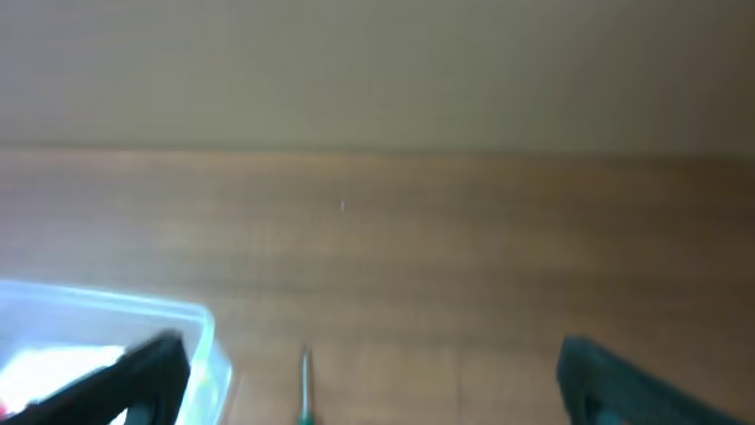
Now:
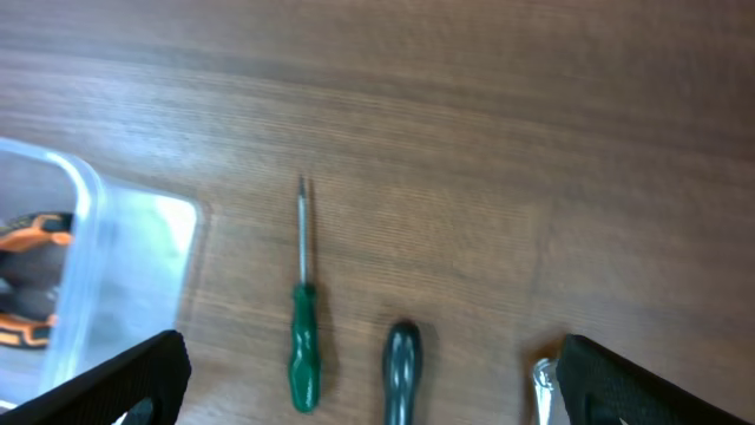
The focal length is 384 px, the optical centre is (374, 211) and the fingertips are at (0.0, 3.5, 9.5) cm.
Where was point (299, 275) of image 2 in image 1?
[301, 412]
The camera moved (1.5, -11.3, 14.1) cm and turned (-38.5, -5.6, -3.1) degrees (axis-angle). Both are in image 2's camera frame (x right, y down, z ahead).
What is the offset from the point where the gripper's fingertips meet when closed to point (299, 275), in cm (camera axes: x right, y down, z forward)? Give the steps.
Match in image 1: (301, 412)
Lens distortion: small
Corrected for the turn = (301, 412) rotated by (38.5, 5.6, 3.1) degrees = (343, 134)
Disparity in y = 134 − 275 = -141 px
Pixels from centre = 134 − 211 = -77 px
Depth = (focal length × move down − pixels from centre × move ahead) / disparity = (384 × (-11.3) − (-77) × 14.1) / (-141) = (-4339.2 − (-1085.7)) / (-141) = -3253.5 / (-141) = 23.1 cm
Right of the camera = (x − centre x) × depth / focal length = (299 − 374) × 23.1 / 384 = -4.5 cm
Down from the camera = (y − centre y) × depth / focal length = (275 − 211) × 23.1 / 384 = 3.9 cm
Offset = (right, down, depth) − fingertips = (-4.5, 3.9, 23.1) − (0.0, 3.5, 9.5) = (-4.5, 0.4, 13.6) cm
Would the fingertips close on that exact spot? no
